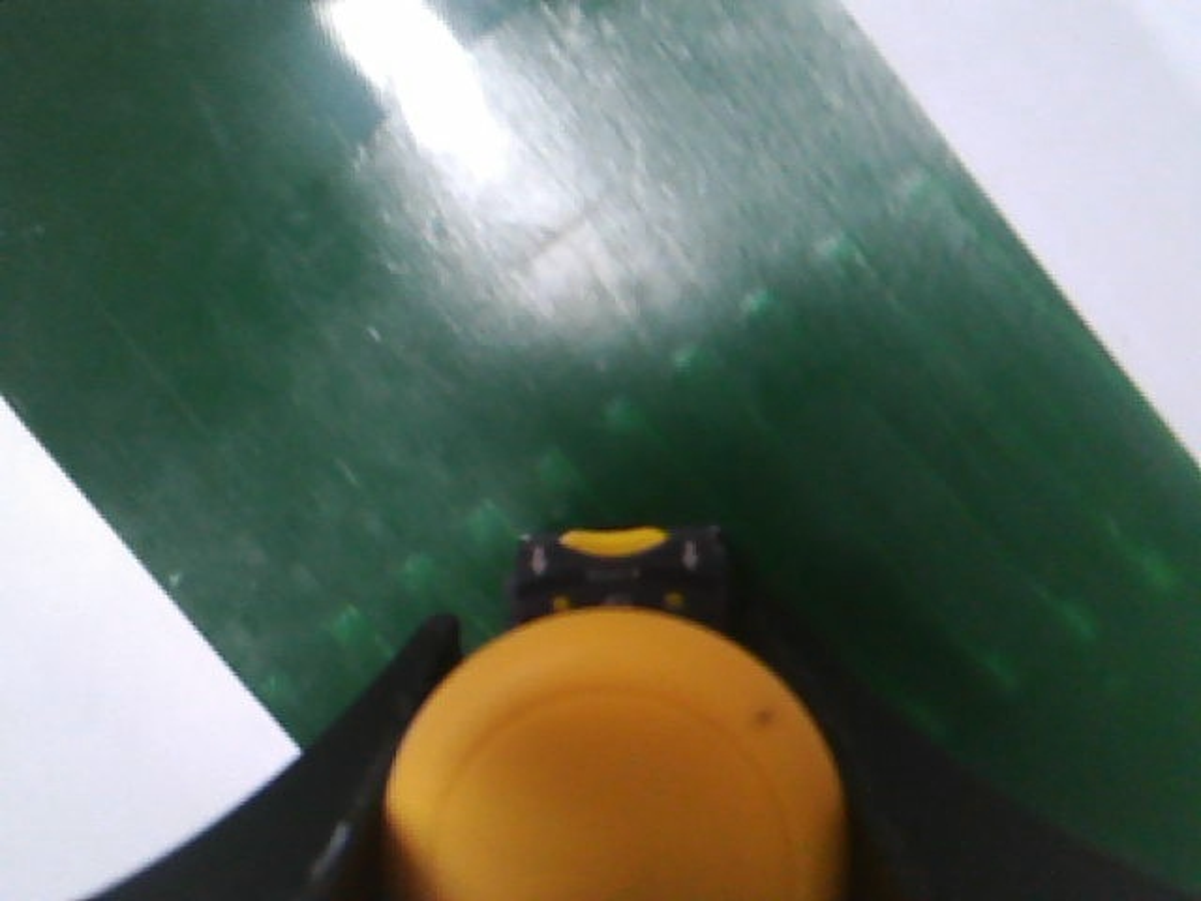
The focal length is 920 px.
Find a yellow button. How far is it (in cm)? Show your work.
Position in the image: (610, 755)
Endpoints: (398, 754), (830, 754)
Size in the image = 830 - 398 = 432 px
True size ≈ 3.6 cm
Depth = focal length * true size / size in the image = 920 * 3.6 / 432 = 7.7 cm
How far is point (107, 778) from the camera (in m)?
0.24
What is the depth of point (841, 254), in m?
0.15
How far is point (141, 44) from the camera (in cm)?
15.2
